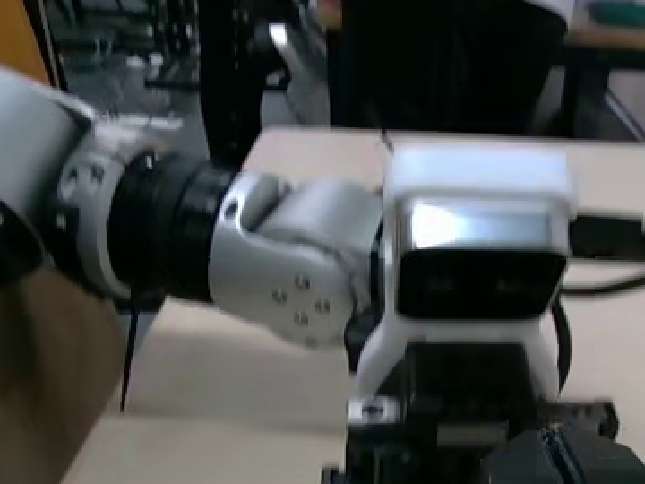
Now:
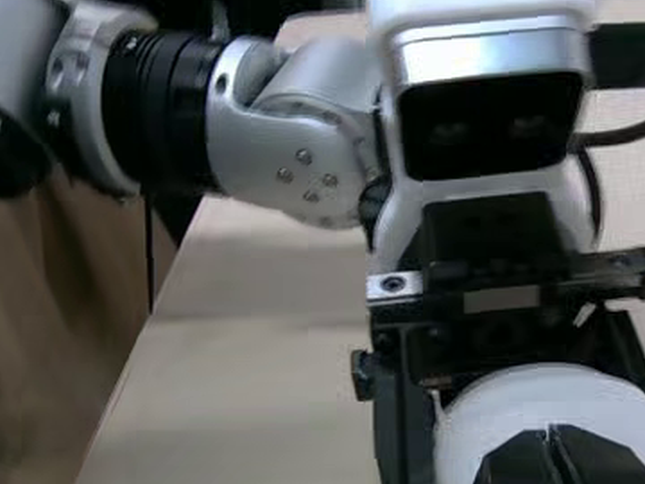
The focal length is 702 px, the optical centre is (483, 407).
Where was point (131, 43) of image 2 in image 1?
[147, 164]
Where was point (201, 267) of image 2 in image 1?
[164, 365]
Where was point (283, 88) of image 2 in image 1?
[287, 221]
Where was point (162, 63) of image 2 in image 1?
[174, 184]
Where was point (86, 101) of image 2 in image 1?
[95, 209]
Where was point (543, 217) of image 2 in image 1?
[517, 365]
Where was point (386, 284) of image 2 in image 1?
[366, 410]
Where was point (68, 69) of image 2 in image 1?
[83, 179]
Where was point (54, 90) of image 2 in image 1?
[66, 196]
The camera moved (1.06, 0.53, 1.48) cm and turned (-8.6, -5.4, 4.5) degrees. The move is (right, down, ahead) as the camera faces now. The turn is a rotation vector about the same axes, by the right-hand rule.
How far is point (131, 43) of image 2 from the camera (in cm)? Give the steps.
Same point in image 1: (147, 164)
Lens distortion: too large to triangulate
Estimated depth ≈ 25.1 cm
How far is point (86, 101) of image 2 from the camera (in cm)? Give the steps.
Same point in image 1: (95, 209)
Lens distortion: too large to triangulate
Estimated depth ≈ 25.0 cm
